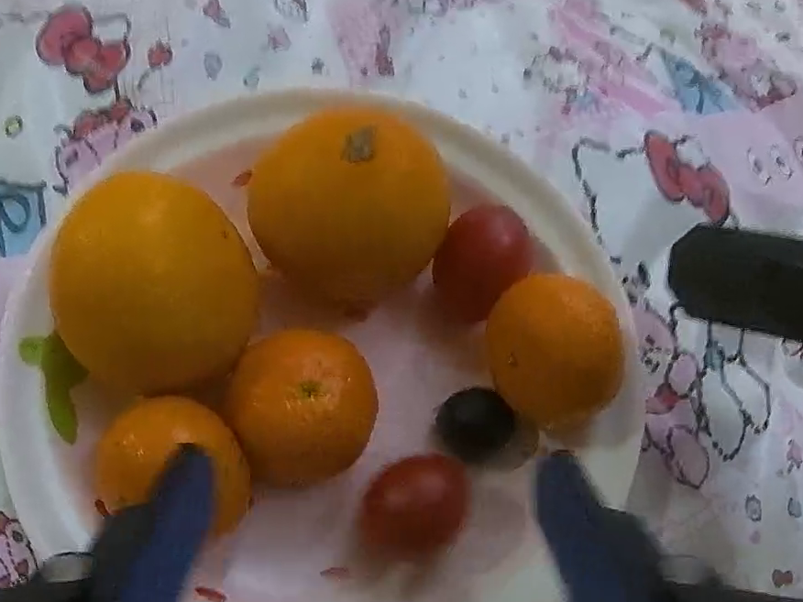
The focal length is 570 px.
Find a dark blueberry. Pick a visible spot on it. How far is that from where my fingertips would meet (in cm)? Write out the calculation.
Where the fingertips would meet: at (371, 458), depth ≈ 13.1 cm
Dark blueberry: at (473, 420), depth ≈ 16.4 cm
Forward = object depth - fingertip depth = 16.4 - 13.1 = 3.3 cm
Right of the fingertips ≈ 3.0 cm
Down from the fingertips ≈ -0.2 cm
Straight-line distance = sqrt(forward^2 + right^2 + down^2) = sqrt(3.3^2 + 3.0^2 + (-0.2)^2) = 4.5 cm
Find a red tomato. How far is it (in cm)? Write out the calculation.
Position in the image: (484, 255)
Opposite edges: (439, 300), (519, 218)
Span in pixels = sqrt((519 - 439)^2 + (300 - 218)^2) = 115 px
True span ≈ 3.7 cm
Distance = focal length * true span / span in pixels = 570 * 3.7 / 115 = 18.3 cm
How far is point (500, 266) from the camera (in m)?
0.172
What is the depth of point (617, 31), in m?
0.240
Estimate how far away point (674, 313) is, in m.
0.190
